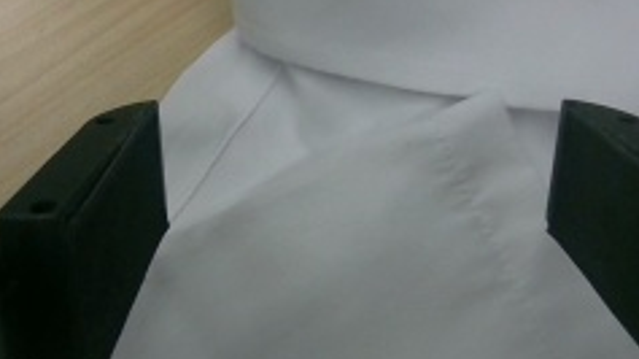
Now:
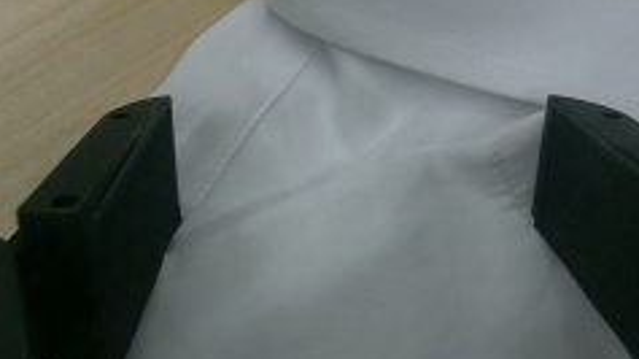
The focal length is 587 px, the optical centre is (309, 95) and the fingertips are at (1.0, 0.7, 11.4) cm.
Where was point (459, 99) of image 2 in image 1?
[400, 102]
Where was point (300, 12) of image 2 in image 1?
[265, 40]
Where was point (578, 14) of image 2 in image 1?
[487, 24]
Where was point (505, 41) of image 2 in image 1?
[431, 51]
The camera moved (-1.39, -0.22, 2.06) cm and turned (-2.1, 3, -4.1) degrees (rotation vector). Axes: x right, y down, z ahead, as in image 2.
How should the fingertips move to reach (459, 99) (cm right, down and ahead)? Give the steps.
Same point in image 1: (400, 102)
Lens distortion: small
With the camera's turn undone = (400, 102) rotated by (2.1, -3, 4.1) degrees = (369, 86)
Shift in x = 369 - 459 = -90 px
Pixels from centre = 369 - 309 = 60 px
Depth = (focal length * move right - pixels from centre * move ahead) / shift = (587 * (-1.39) - 60 * 2.06) / (-90) = (-815.93 - 123.6) / (-90) = -939.53 / (-90) = 10.4 cm
Right of the camera = (x - centre x) * depth / focal length = (459 - 309) * 10.4 / 587 = 2.7 cm
Down from the camera = (y - centre y) * depth / focal length = (99 - 95) * 10.4 / 587 = 0.1 cm
From the fingertips = (right, down, depth) - fingertips = (2.7, 0.1, 10.4) - (1.0, 0.7, 11.4) = (1.7, -0.6, -1.0) cm
Between the fingers? yes
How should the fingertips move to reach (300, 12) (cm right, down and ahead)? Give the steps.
Same point in image 1: (265, 40)
Lens distortion: small
With the camera's turn undone = (265, 40) rotated by (2.1, -3, 4.1) degrees = (239, 14)
Shift in x = 239 - 300 = -61 px
Pixels from centre = 239 - 309 = -70 px
Depth = (focal length * move right - pixels from centre * move ahead) / shift = (587 * (-1.39) - (-70) * 2.06) / (-61) = (-815.93 - (-144.2)) / (-61) = -671.73 / (-61) = 11.0 cm
Right of the camera = (x - centre x) * depth / focal length = (300 - 309) * 11.0 / 587 = -0.2 cm
Down from the camera = (y - centre y) * depth / focal length = (12 - 95) * 11.0 / 587 = -1.6 cm
From the fingertips = (right, down, depth) - fingertips = (-0.2, -1.6, 11.0) - (1.0, 0.7, 11.4) = (-1.2, -2.3, -0.4) cm
Between the fingers? no
